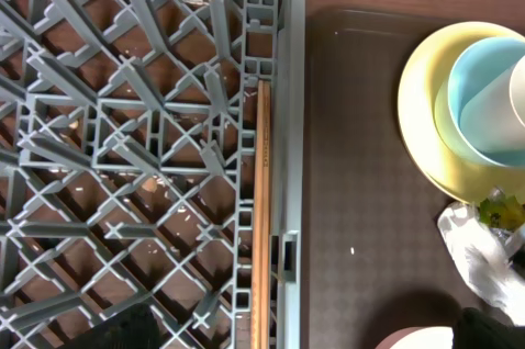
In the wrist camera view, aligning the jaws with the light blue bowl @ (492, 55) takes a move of 167 millimetres right and 48 millimetres up.
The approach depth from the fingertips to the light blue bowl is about 270 millimetres.
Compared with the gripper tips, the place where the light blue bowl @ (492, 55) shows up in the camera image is higher.
